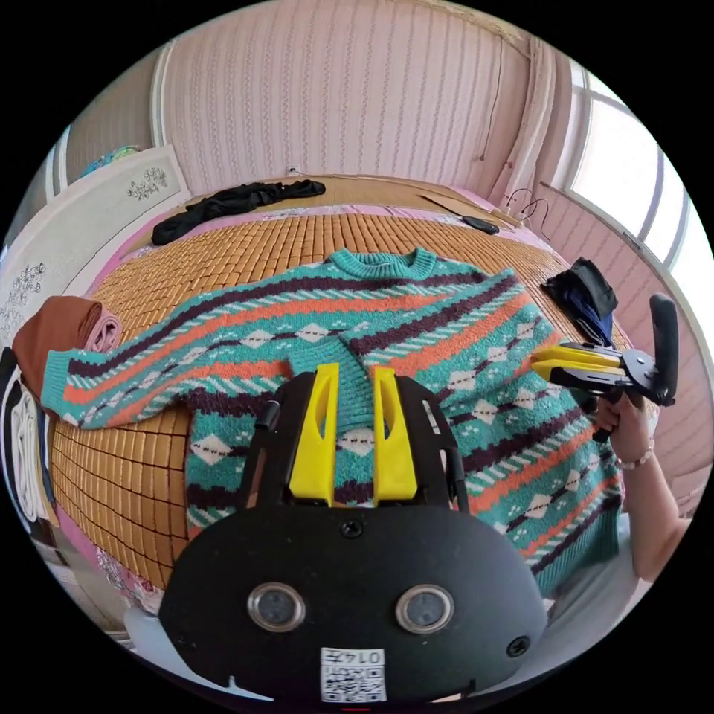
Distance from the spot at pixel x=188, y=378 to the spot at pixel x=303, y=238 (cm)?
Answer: Looks like 50.2 centimetres.
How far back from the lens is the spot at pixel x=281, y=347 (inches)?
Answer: It's roughly 11.4 inches from the lens.
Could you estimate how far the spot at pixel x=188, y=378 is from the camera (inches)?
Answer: Its depth is about 8.6 inches.
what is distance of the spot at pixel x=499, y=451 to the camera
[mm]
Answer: Looks like 223 millimetres.
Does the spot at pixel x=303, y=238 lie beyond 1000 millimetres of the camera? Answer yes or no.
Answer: No.
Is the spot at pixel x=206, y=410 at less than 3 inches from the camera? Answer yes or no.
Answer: No.
